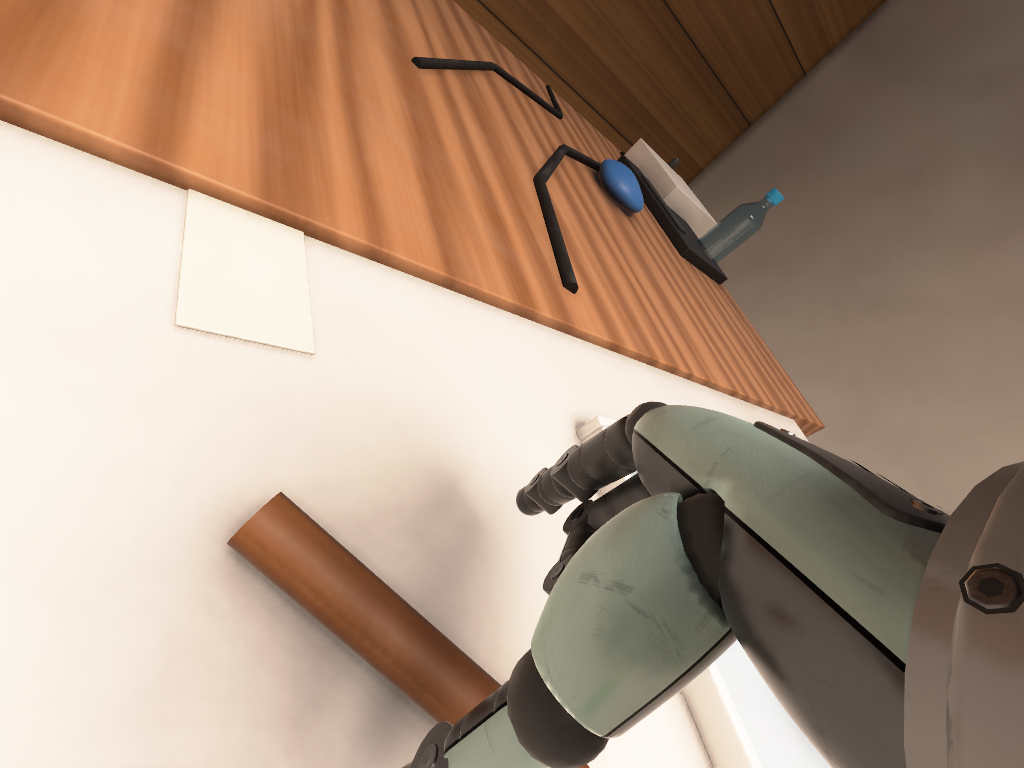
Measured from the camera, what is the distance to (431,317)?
285mm

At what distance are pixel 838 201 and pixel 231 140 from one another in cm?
207.5

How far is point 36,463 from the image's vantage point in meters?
0.13

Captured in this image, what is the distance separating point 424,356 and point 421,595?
12.5 centimetres

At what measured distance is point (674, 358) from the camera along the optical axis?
52.8cm

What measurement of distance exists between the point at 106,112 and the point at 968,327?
1968 millimetres

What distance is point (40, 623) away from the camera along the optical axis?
0.11 metres

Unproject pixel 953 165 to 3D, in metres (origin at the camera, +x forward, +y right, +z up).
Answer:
(1.512, 1.409, 0.697)

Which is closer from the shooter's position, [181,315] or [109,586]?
[109,586]

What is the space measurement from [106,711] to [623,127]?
6.930ft

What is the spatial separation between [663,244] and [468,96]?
0.47 meters

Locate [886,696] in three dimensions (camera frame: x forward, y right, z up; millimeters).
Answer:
(45, 35, -30)

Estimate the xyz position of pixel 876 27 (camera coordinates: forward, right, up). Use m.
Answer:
(1.739, 1.338, 1.308)

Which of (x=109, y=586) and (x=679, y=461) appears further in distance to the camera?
(x=109, y=586)

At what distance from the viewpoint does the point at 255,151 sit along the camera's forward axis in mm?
248

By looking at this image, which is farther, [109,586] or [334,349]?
[334,349]

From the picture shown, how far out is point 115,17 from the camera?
0.24m

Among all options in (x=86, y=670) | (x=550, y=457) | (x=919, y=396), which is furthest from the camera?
(x=919, y=396)

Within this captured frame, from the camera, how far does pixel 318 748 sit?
132mm

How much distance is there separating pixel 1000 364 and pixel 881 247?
1.647ft

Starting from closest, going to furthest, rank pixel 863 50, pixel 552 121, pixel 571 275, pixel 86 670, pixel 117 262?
pixel 86 670 < pixel 117 262 < pixel 571 275 < pixel 552 121 < pixel 863 50

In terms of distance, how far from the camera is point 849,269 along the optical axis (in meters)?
1.67

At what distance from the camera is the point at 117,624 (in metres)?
0.12
